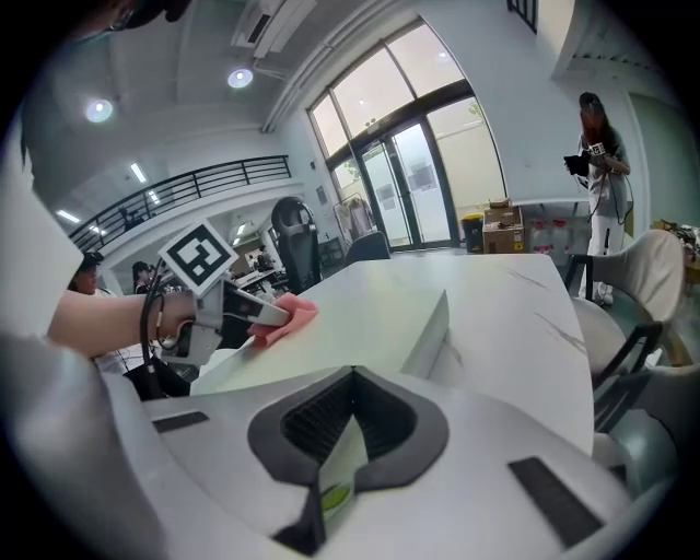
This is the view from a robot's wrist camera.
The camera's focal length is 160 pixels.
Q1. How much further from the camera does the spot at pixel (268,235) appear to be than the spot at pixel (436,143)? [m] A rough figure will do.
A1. 2.9 metres

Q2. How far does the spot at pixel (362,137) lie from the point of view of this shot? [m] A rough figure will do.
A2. 2.5 metres

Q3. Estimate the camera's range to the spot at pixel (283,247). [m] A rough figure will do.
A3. 0.6 metres

